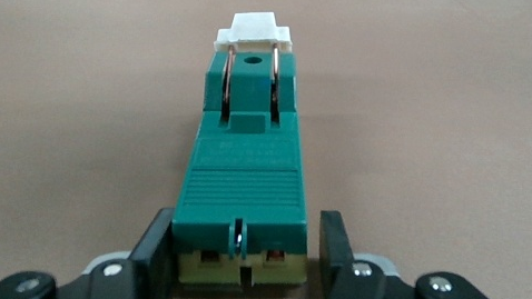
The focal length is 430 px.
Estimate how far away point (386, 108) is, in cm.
26.9
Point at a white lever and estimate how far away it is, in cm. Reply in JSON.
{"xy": [252, 30], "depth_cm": 22.4}
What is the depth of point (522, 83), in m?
0.308
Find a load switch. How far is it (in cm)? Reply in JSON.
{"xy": [240, 173], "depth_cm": 15.6}
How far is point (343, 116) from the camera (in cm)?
25.8
